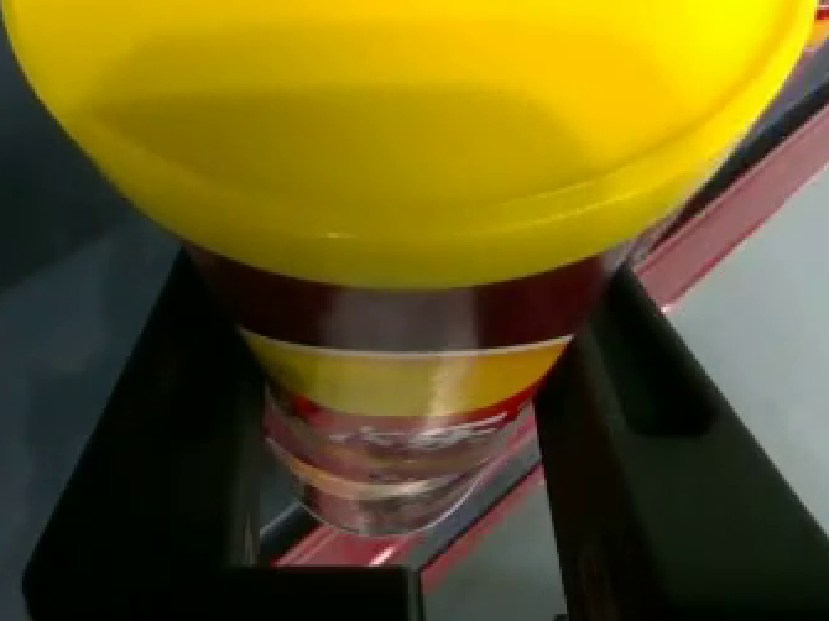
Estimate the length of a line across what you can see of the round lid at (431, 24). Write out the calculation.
Real span ≈ 5.6 cm
Edge pixels: (8, 24), (807, 24)
Span in the image = 807 − 8 = 799 px
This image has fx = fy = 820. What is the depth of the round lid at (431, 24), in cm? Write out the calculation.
Distance = focal length × real span / span in the image = 820 × 5.6 / 799 = 5.7 cm
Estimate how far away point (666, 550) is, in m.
0.065
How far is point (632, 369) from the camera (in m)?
0.083
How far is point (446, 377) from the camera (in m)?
0.073
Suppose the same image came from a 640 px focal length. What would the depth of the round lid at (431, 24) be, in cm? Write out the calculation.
Distance = focal length × real span / span in the image = 640 × 5.6 / 799 = 4.5 cm
